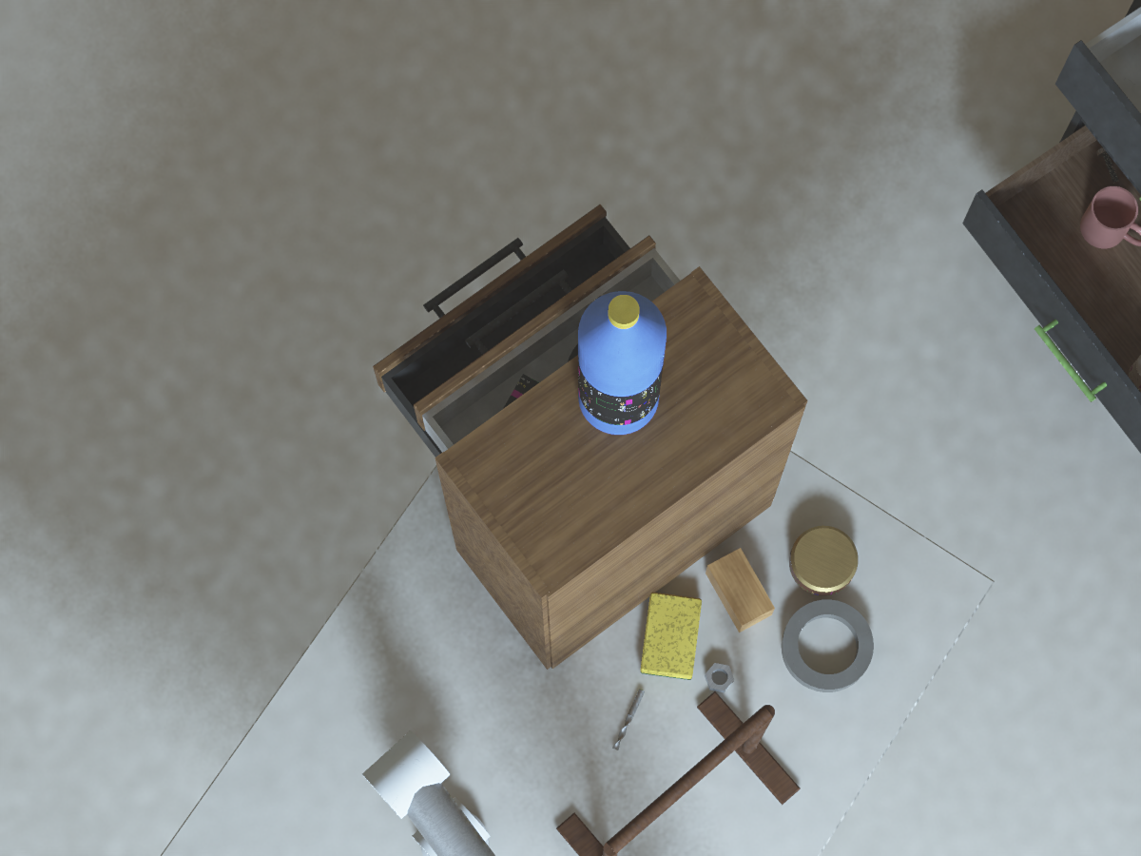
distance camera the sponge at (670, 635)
3.04 m
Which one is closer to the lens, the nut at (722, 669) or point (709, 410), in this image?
point (709, 410)
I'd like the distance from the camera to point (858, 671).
3.03 m
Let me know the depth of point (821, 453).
3.89 m
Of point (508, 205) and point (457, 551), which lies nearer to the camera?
point (457, 551)
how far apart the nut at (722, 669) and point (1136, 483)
1.12 m
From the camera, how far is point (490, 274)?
3.97 m
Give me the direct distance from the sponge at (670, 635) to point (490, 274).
1.09 m
